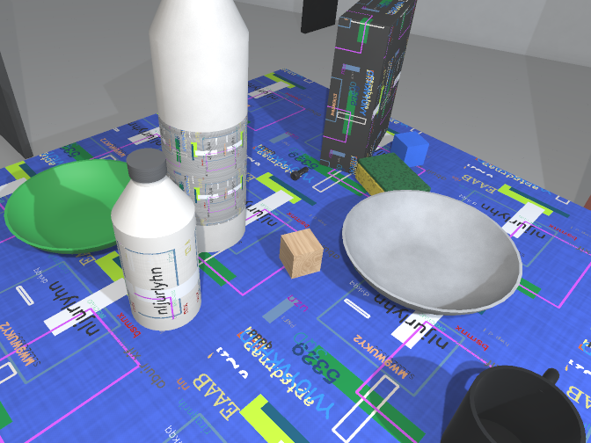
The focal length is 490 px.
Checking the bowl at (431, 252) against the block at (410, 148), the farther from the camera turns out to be the block.
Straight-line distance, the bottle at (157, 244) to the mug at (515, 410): 31.7 cm.
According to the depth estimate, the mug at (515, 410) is 39.7 cm from the camera.
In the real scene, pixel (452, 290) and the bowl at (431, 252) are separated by 5.9 cm, point to point.
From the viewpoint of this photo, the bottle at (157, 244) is 39.1 cm away.
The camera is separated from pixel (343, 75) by 60.8 cm.
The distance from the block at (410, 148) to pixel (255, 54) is 223.1 cm.
